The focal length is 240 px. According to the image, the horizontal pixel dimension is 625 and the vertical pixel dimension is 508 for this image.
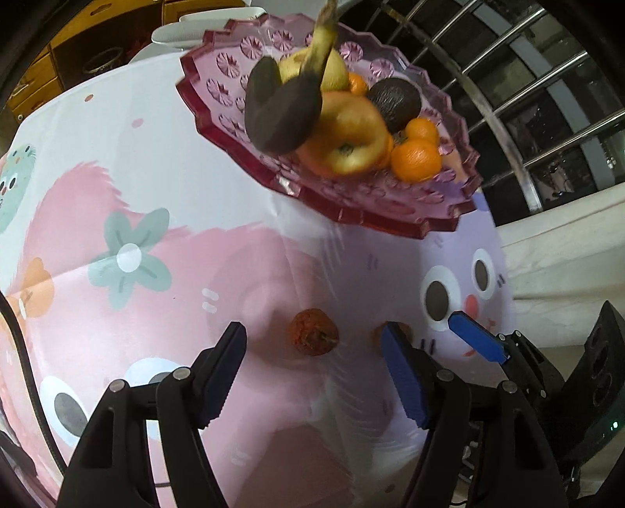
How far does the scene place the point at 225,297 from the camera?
15.6 centimetres

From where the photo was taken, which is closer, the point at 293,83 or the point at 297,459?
the point at 293,83

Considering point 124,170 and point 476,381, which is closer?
point 124,170

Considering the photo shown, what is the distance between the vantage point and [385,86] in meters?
0.18

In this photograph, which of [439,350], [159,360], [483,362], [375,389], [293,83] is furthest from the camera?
[483,362]

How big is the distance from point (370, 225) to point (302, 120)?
0.06 meters

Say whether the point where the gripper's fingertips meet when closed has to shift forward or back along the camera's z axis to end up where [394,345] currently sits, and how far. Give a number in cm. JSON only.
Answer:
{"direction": "back", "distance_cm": 3.3}

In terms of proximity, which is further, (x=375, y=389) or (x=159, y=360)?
(x=375, y=389)

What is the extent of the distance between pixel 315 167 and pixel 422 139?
9.6 centimetres

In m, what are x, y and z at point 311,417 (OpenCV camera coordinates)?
(0.001, 0.117, 0.158)

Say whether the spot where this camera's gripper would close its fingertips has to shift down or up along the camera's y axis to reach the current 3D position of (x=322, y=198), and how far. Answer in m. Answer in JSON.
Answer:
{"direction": "up", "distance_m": 0.067}

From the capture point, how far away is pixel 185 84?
9.9 centimetres

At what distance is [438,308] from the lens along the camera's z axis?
0.22m

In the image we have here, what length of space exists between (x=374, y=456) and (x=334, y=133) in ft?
0.86

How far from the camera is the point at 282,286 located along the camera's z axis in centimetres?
17.1

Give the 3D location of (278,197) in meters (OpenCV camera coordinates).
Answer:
(-0.025, -0.053, 0.182)

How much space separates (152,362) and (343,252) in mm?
168

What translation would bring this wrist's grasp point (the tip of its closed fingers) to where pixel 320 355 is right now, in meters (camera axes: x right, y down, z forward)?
(0.007, 0.032, 0.039)

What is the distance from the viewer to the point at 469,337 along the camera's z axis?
0.508 feet

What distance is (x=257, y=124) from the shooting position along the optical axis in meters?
0.11

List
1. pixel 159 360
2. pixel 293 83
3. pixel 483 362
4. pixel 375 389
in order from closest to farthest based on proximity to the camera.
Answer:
pixel 293 83
pixel 159 360
pixel 375 389
pixel 483 362

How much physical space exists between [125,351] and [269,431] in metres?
0.12

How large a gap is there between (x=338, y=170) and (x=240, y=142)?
0.219 feet

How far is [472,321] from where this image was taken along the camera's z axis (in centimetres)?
15.3

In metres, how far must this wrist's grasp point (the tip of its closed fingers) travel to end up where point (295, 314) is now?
0.04

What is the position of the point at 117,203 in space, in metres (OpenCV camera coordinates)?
(-0.151, -0.048, 0.137)

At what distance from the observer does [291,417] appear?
0.15 metres
